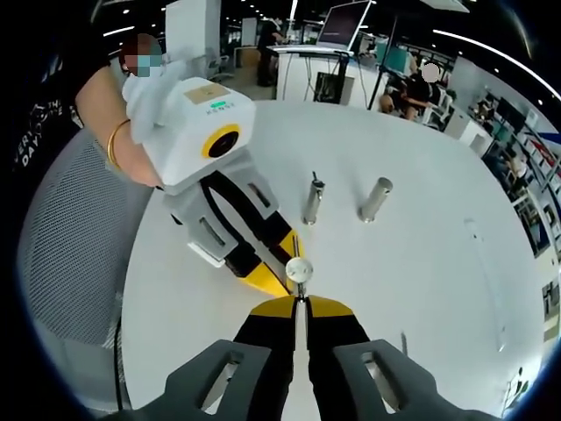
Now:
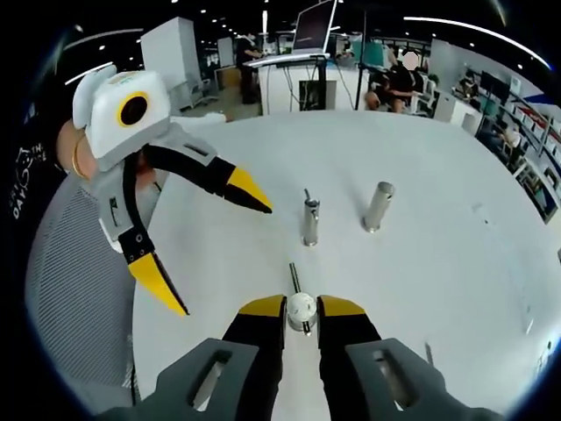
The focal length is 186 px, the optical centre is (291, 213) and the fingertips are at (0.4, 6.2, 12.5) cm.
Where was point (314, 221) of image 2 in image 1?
[317, 200]
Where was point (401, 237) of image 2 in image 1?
[392, 232]
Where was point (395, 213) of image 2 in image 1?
[390, 209]
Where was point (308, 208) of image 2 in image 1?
[315, 187]
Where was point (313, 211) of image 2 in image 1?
[318, 191]
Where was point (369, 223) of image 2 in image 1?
[365, 213]
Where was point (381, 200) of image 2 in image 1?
[379, 194]
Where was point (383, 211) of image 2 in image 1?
[379, 205]
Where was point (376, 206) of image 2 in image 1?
[374, 199]
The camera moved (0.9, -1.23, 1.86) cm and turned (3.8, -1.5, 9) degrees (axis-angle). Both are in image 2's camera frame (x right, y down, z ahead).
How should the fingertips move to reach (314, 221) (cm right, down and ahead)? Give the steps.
In image 1: (317, 200)
Lens distortion: small
Corrected for the turn = (317, 200) rotated by (-3.8, 1.5, -9) degrees = (320, 208)
Shift in y = 208 - 221 = -13 px
Pixels from centre = 208 - 213 = -5 px
Depth = (focal length * move down - pixels from centre * move ahead) / shift = (186 * (-1.23) - (-5) * 1.86) / (-13) = (-228.78 - (-9.3)) / (-13) = -219.48 / (-13) = 16.9 cm
Right of the camera = (x - centre x) * depth / focal length = (314 - 291) * 16.9 / 186 = 2.1 cm
Down from the camera = (y - centre y) * depth / focal length = (221 - 213) * 16.9 / 186 = 0.7 cm
From the fingertips = (right, down, depth) - fingertips = (2.1, 0.7, 16.9) - (0.4, 6.2, 12.5) = (1.7, -5.5, 4.4) cm
If I closed now, would that point be between the fingertips? no
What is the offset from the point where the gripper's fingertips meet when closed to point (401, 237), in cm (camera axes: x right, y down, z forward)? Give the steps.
In image 1: (392, 232)
Lens distortion: too large to triangulate
Estimated depth ~ 20.5 cm
Right of the camera ~ 13.9 cm
Down from the camera ~ 3.0 cm
From the fingertips = (right, down, depth) - fingertips = (13.9, 3.0, 20.5) - (0.4, 6.2, 12.5) = (13.5, -3.2, 8.0) cm
If I closed now, would that point be between the fingertips? no
